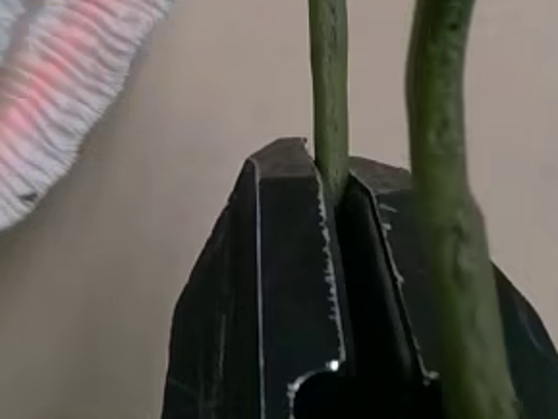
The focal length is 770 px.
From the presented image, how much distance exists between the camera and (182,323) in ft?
0.224

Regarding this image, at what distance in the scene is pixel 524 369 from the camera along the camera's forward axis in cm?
6.1

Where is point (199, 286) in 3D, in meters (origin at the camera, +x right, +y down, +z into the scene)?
(-0.007, 0.007, 0.070)

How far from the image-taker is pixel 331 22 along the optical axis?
0.273ft

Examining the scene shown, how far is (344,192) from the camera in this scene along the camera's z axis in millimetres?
77

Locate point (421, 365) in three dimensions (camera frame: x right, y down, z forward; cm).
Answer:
(1.1, 1.2, 6.1)

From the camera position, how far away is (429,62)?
61 mm

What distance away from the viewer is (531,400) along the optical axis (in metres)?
0.060

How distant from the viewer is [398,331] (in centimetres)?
6.3

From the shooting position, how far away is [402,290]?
0.211 feet

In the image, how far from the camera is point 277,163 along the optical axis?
3.08 inches
